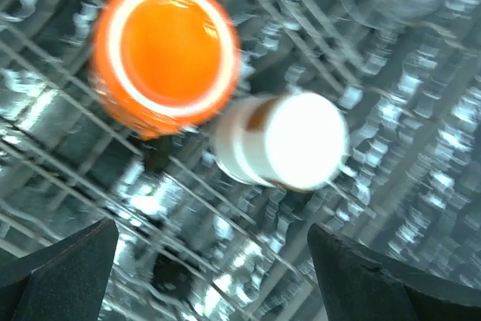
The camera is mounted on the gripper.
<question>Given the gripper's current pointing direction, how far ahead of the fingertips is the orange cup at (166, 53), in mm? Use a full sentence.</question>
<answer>The fingertips would draw even with the orange cup at (166, 53) after a forward move of 97 mm.</answer>
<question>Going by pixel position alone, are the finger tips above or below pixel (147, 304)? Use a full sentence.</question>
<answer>In the photo, the finger tips are above pixel (147, 304).</answer>
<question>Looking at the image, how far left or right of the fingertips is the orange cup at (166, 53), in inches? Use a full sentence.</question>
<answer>The horizontal offset in the image from the tool tip to the orange cup at (166, 53) is 1.1 in to the left.</answer>
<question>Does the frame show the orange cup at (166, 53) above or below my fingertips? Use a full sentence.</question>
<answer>In the frame, the orange cup at (166, 53) is above the fingertips.</answer>
